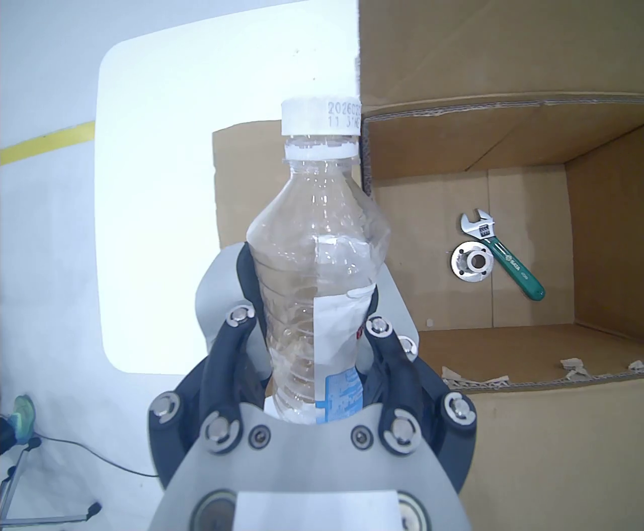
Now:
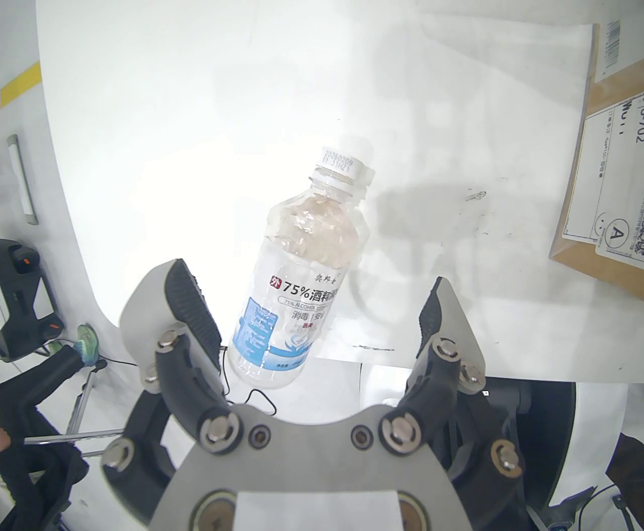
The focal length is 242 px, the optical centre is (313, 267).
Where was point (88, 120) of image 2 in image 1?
[131, 225]
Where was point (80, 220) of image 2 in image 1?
[107, 287]
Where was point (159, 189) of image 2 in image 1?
[177, 270]
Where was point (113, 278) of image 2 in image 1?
[125, 329]
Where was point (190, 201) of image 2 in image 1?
[197, 278]
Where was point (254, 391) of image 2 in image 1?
hidden
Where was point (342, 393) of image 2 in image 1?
hidden
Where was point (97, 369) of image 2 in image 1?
[30, 448]
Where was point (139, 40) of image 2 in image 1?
[176, 189]
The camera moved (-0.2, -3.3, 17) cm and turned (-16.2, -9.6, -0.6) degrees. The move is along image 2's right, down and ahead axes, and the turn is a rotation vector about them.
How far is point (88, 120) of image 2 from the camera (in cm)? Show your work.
Match in image 1: (131, 225)
Lens distortion: too large to triangulate
Depth ~ 23.1 cm
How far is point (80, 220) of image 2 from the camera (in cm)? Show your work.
Match in image 1: (107, 287)
Lens distortion: too large to triangulate
Depth ~ 27.4 cm
